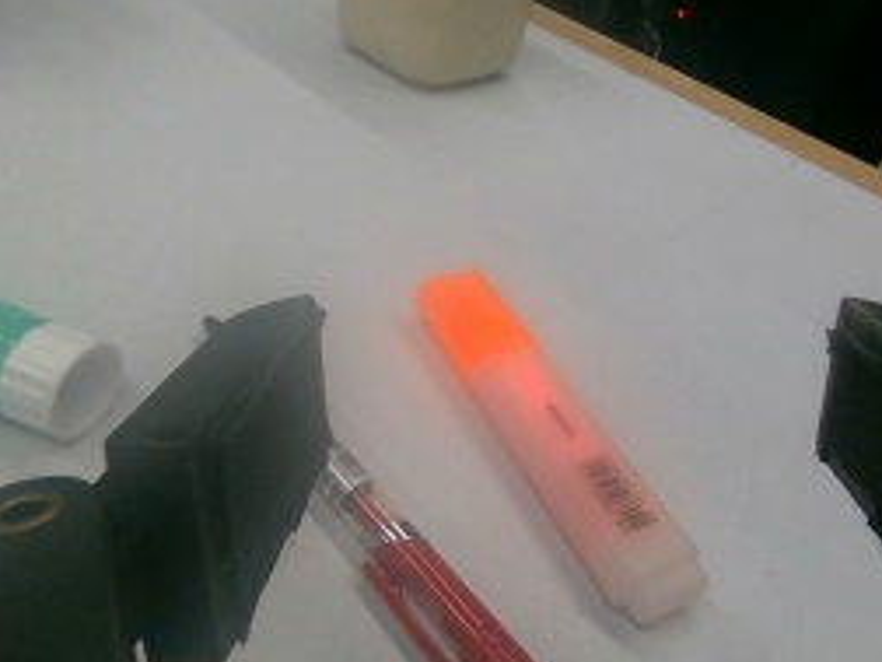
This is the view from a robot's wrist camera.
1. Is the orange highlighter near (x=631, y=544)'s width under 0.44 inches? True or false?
False
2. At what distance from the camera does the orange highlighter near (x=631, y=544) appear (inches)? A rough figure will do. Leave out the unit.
7
